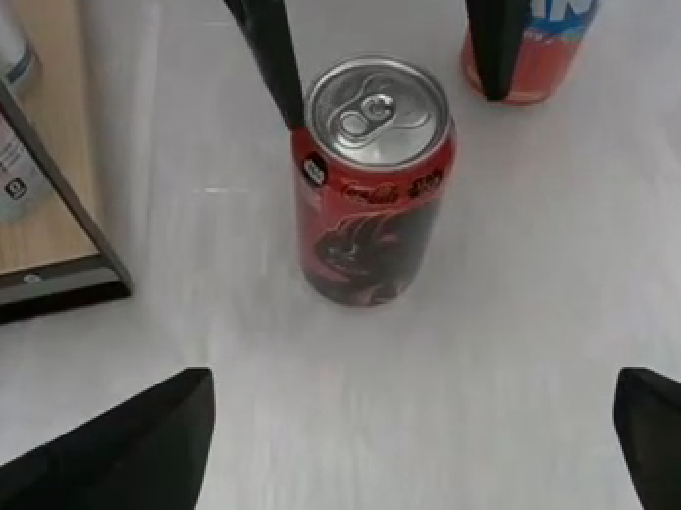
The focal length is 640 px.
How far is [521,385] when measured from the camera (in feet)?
1.03

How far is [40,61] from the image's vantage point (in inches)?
13.31

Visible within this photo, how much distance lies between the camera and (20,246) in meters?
0.29

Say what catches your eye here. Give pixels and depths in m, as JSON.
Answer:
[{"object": "dark red can", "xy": [375, 181], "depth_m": 0.229}, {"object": "light wooden board", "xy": [14, 218], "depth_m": 0.291}]

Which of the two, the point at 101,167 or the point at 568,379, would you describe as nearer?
the point at 568,379

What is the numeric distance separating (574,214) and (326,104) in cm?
18.8

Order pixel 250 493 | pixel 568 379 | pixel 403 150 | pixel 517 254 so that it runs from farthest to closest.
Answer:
pixel 517 254 > pixel 568 379 > pixel 250 493 > pixel 403 150

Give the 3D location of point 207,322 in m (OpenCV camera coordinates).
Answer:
(-0.068, 0.035, 0.324)

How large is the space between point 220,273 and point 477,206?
0.15 meters

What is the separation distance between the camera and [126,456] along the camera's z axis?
0.07m

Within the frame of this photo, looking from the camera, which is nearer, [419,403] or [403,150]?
[403,150]

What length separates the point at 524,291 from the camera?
33.8 cm

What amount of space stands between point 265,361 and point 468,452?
0.354 feet

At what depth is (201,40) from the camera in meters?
0.41

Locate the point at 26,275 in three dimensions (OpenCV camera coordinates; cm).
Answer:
(-14.4, 1.0, 29.2)

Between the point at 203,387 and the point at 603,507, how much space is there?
25.9 centimetres

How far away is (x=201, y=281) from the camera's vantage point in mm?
334

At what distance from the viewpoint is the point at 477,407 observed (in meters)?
0.31
